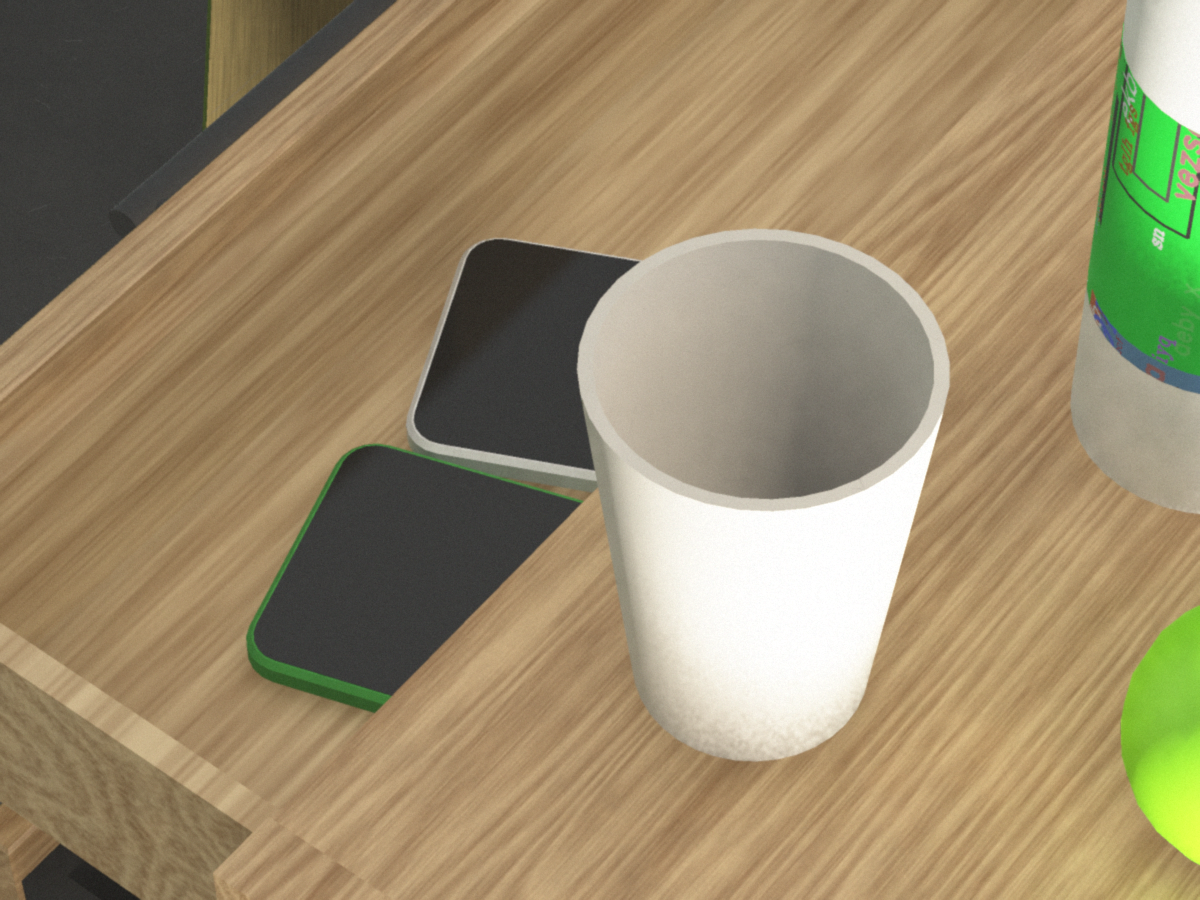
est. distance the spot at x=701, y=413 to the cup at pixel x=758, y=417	0.5 in
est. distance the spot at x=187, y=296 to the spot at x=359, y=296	2.9 in
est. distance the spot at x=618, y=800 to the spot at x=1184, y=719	4.8 in
